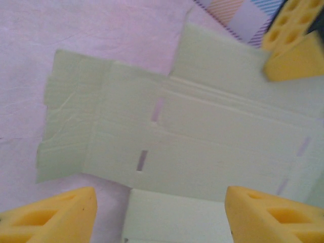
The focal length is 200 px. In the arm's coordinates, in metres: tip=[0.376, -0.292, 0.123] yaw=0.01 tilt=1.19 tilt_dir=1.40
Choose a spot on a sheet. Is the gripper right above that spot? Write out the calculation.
Sheet: pixel (202, 136)
Going straight down, the gripper lands at: (111, 236)
Gap right in the image ~ 0.050 m
Gap up in the image ~ 0.065 m
Image right, in the arm's axes = (cos(yaw), sin(yaw)) = (cos(0.01), sin(0.01)) = (1.000, 0.010)
Image up, in the arm's axes = (-sin(yaw), cos(yaw)) = (-0.010, 1.000)
Move = gap right * image right + gap up * image up = 0.050 * (1.000, 0.010) + 0.065 * (-0.010, 1.000) = (0.049, 0.066) m
Target = tip + move = (0.376, -0.292) + (0.049, 0.066) = (0.425, -0.226) m
Distance to move = sqrt(0.049**2 + 0.066**2) = 0.082 m
Lined up (within 0.02 m)? 0.082 >= 0.02, so no
